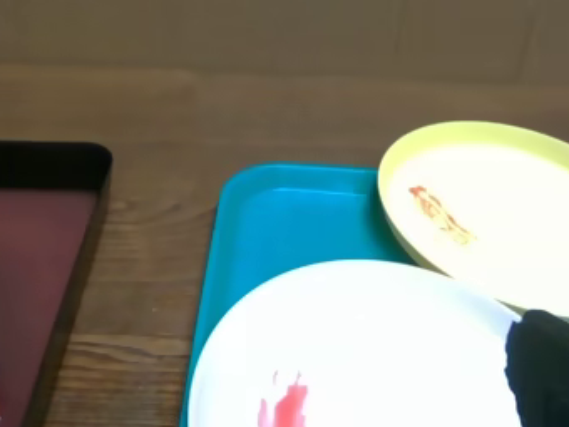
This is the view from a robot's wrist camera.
Q1. Which sideways direction, as seen in the image, moves the gripper away from the white plate at column 355, row 349?
A1. left

Q2. which object is closer to the fingertips, the yellow-green plate at column 516, row 215 or the tray at column 300, row 213? just the name please.
A2. tray

Q3. From what you can see on screen, is the white plate at column 355, row 349 up or down from the yellow-green plate at column 516, row 215?
A3. down

